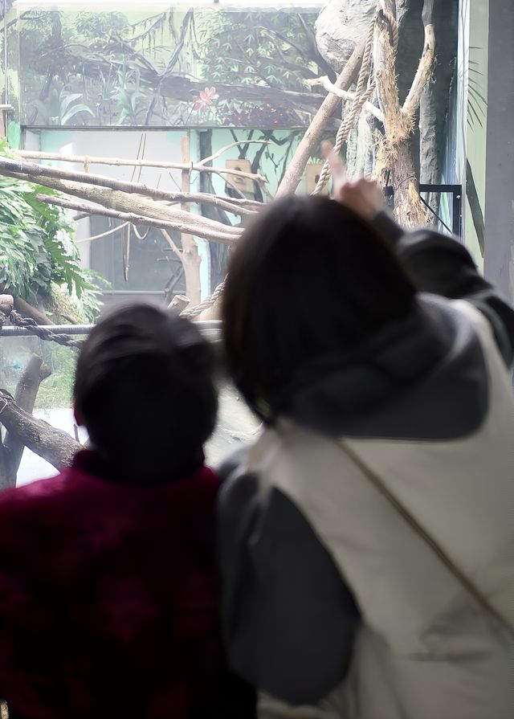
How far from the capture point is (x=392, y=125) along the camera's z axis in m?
3.37

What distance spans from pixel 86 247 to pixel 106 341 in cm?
843

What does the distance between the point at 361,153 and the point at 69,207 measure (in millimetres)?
3137

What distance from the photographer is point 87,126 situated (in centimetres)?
845

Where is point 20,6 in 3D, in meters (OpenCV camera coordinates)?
(-2.58, -3.84, 8.31)

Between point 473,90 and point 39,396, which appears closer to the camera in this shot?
point 473,90

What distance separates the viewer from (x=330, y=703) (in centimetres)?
55

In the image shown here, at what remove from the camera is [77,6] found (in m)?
8.38

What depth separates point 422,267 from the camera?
27.0 inches

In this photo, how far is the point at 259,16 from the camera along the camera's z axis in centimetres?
827

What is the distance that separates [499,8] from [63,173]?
205 centimetres

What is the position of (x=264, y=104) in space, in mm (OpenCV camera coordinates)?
(84, -2796, 8359)

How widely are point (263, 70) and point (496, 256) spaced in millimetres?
7102

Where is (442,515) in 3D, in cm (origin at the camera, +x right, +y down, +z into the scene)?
(12, 10, 50)

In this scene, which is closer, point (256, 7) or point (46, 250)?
point (46, 250)

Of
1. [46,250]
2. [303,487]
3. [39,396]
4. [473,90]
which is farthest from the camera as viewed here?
[39,396]

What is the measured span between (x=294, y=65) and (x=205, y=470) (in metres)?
8.39

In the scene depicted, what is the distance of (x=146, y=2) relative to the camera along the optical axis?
843 cm

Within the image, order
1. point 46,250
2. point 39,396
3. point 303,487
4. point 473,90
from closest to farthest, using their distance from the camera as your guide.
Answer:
1. point 303,487
2. point 473,90
3. point 46,250
4. point 39,396

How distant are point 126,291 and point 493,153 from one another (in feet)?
23.0

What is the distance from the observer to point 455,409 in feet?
1.63

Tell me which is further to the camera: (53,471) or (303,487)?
(53,471)

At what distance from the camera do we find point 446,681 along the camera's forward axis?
1.68ft
